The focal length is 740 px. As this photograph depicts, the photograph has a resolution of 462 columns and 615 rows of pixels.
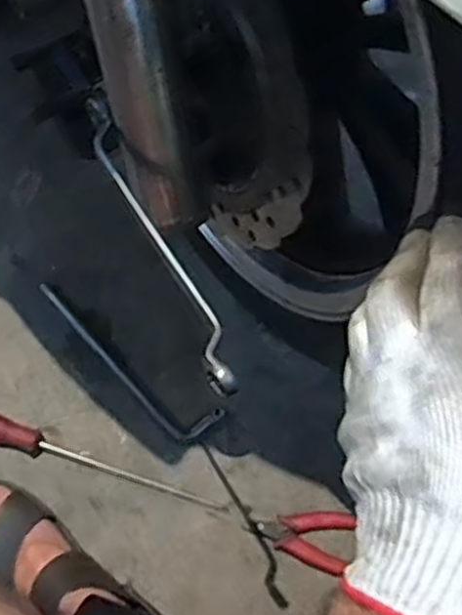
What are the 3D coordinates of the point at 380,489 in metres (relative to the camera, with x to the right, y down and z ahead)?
(0.059, 0.072, 0.312)

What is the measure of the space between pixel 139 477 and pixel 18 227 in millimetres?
334

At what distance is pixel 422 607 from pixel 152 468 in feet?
1.724

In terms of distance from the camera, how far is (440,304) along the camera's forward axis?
12.17 inches

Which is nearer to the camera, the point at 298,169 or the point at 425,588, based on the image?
the point at 425,588

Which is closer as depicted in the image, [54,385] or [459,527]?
[459,527]

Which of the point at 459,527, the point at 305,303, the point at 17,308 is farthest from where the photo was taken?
the point at 17,308

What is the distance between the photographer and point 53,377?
819 mm

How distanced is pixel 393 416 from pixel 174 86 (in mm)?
211

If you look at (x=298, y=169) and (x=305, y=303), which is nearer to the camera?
(x=298, y=169)

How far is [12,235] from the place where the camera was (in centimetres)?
87.9

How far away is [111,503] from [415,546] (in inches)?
20.81

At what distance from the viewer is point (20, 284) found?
85.2 cm

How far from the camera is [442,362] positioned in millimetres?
297

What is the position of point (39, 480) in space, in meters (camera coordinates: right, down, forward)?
(-0.200, 0.180, 0.777)

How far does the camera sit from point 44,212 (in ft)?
2.950

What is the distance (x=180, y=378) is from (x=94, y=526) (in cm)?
17.7

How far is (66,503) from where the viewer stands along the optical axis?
0.772 meters

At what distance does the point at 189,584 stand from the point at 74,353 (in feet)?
0.868

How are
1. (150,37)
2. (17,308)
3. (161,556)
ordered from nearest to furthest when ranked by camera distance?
(150,37), (161,556), (17,308)

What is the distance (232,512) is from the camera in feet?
2.567

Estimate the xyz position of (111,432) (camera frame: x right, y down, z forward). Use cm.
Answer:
(-12.8, 13.3, 79.8)

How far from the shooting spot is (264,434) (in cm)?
82.1
